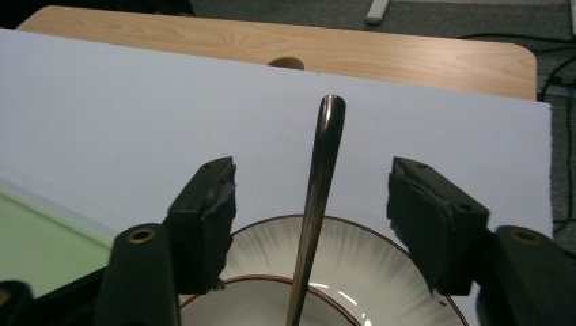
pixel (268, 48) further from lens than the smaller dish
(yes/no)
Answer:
Yes
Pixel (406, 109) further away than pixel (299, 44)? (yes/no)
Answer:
No
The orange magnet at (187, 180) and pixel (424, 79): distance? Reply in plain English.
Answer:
The camera can't see the orange magnet from here.
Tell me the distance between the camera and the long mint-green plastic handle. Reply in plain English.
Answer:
I can't see the long mint-green plastic handle here.
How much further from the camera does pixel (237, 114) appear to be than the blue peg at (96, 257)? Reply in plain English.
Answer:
I don't see the blue peg anywhere in the frame.
